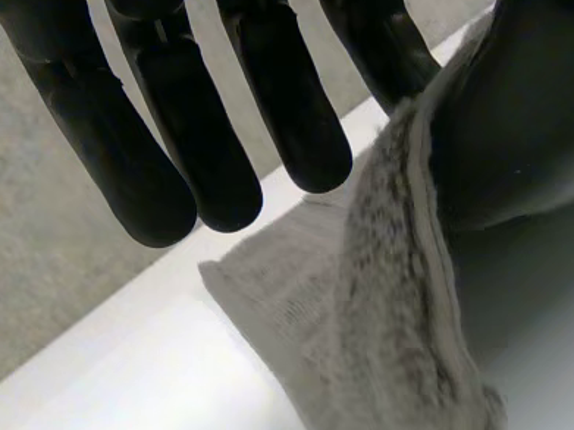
[request] If you measured straight from point (44, 151) to point (219, 50) with a ruler, what would you get?
a: 21.2 centimeters
b: 10.0 centimeters
[reply] a
[request] quick q: point (30, 298) under 37 centimeters from the cam?
a: No
b: Yes
[reply] a
[request] How far off is point (138, 294) from whoever took this picture?
a: 55.4 centimeters
b: 108.0 centimeters
[reply] a
[request] I'd like the distance from the camera to point (219, 50).
a: 111.8 centimeters
b: 64.4 centimeters
[reply] b
[request] How far would I have to move to get from point (30, 298) to point (60, 391) in a straight line?
a: 17.3 centimeters
b: 8.5 centimeters
[reply] a
[request] Determine whether point (60, 391) or point (193, 6) is closer to the camera.
a: point (193, 6)
b: point (60, 391)
[reply] b
